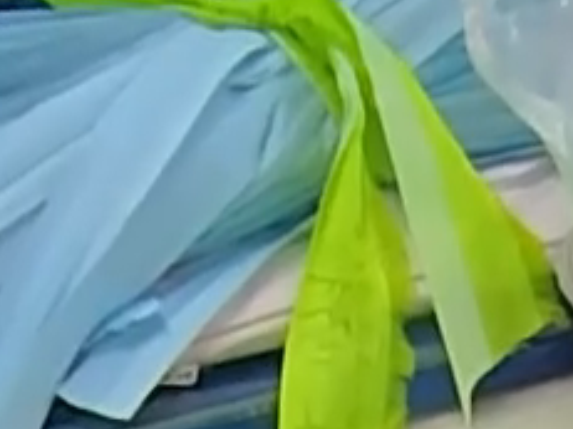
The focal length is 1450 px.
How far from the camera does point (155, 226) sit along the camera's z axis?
1.848 feet

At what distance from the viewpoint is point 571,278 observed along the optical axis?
0.579 meters

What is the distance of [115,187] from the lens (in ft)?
1.847

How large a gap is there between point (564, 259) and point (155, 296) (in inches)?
6.57

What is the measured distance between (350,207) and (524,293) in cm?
7.7

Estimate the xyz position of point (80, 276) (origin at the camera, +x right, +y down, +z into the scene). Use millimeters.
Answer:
(-77, 23, 542)

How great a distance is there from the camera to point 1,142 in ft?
1.800

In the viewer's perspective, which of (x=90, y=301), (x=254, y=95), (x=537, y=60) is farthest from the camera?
(x=254, y=95)

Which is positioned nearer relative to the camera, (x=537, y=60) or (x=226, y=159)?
(x=537, y=60)

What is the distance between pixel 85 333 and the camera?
20.74 inches

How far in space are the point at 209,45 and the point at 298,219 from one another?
81 mm

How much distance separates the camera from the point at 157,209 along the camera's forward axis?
1.856 ft

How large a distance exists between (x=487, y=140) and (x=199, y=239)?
0.155m

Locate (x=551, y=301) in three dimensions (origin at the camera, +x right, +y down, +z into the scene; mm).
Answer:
(106, 35, 581)

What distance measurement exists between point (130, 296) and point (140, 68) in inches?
3.84

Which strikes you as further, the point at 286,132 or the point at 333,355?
the point at 286,132

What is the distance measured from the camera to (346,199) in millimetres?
582

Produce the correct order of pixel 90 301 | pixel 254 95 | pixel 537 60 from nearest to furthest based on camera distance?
pixel 537 60, pixel 90 301, pixel 254 95

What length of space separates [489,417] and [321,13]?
7.21 inches

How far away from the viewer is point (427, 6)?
0.660 m

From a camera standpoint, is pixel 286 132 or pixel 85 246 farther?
pixel 286 132

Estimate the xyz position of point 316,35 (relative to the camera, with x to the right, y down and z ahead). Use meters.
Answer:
(0.012, -0.074, 0.610)

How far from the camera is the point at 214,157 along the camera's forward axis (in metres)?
0.583
